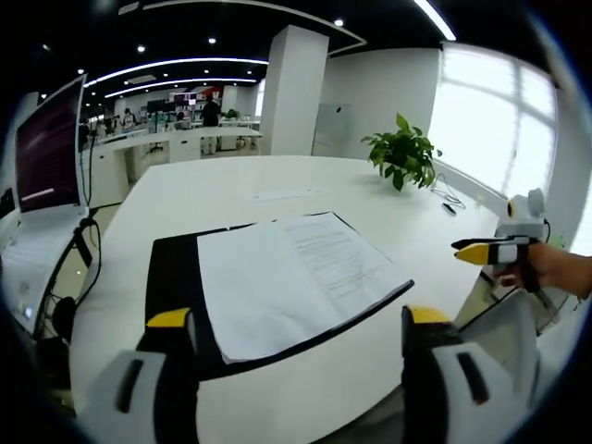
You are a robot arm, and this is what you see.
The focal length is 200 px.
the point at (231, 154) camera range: 417.4cm
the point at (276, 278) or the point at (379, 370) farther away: The point at (276, 278)
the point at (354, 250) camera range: 41.4cm
